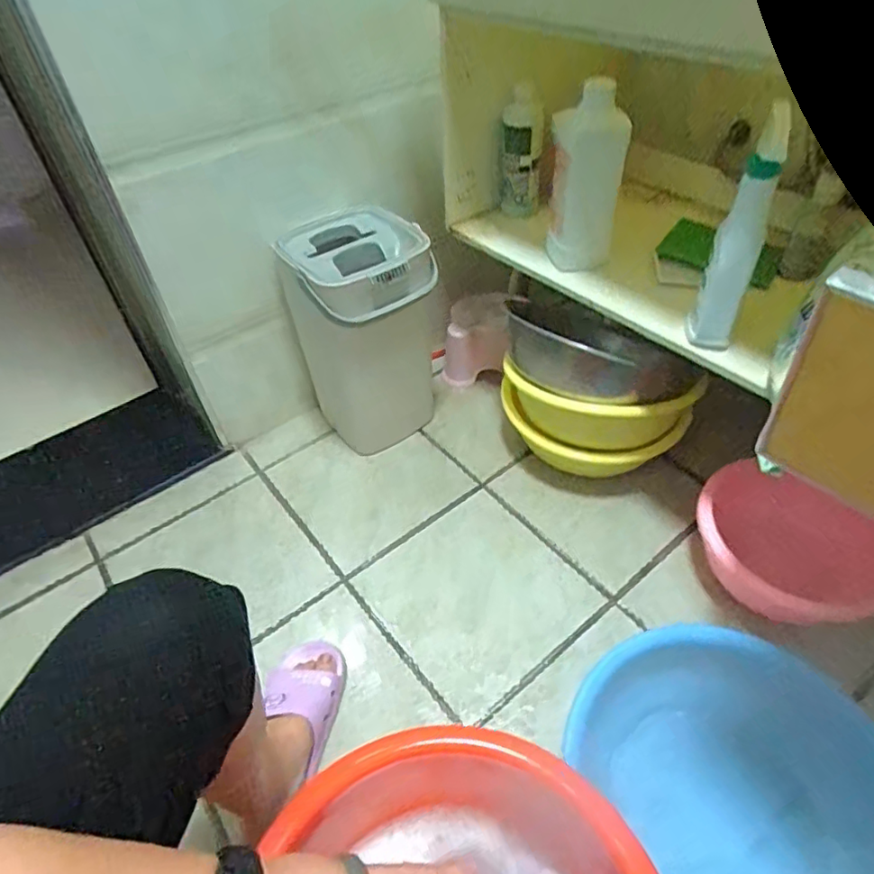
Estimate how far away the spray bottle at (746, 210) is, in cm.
62.1
